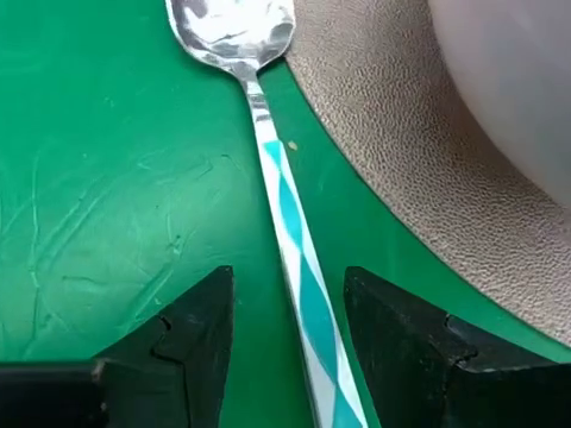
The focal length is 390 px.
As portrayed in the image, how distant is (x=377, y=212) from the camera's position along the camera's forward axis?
0.427ft

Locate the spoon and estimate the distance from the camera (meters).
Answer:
[278,189], 0.120 meters

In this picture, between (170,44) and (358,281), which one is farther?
(170,44)

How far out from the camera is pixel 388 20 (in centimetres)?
15.0

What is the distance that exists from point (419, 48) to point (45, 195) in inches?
5.51

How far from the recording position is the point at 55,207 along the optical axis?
0.105m

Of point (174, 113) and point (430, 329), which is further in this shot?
point (174, 113)

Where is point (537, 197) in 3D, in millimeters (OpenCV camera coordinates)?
(90, -6, 146)

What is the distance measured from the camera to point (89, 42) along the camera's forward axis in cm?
12.0

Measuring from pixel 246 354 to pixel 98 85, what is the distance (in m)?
0.094

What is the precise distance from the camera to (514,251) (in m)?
0.138

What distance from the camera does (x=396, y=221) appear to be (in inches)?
5.15

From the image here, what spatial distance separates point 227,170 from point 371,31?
0.258ft

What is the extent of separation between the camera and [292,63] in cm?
13.6

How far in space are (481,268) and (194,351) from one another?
10.7 cm

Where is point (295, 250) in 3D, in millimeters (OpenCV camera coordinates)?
(3, 11, 117)

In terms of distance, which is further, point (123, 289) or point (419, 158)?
point (419, 158)

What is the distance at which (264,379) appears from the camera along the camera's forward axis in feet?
0.354
